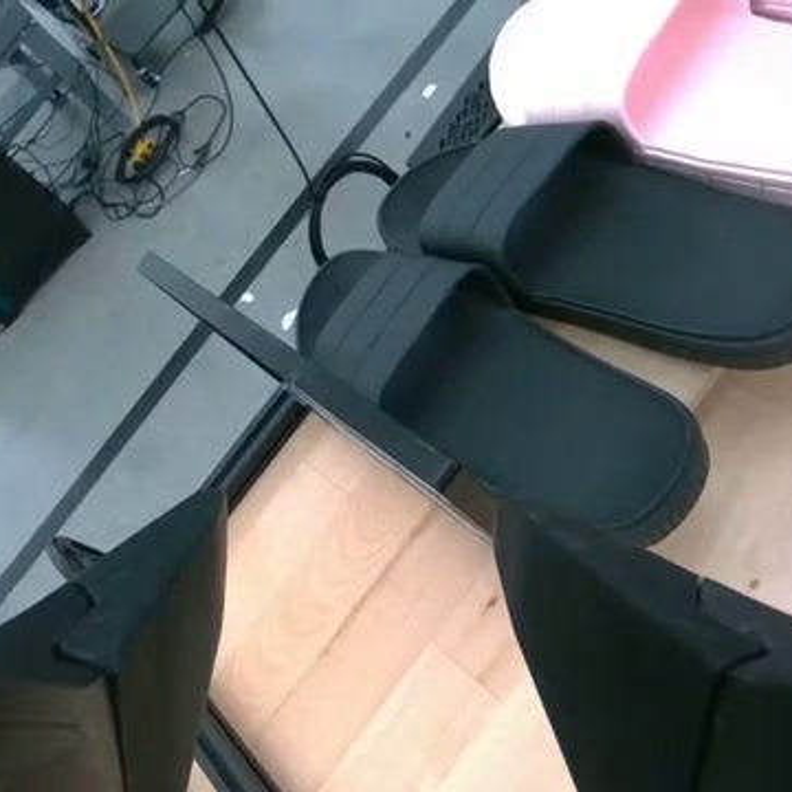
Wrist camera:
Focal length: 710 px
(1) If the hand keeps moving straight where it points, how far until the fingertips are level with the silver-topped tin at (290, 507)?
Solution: can't see any silver-topped tin
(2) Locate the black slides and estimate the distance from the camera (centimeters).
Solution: (518, 375), 33.8 cm
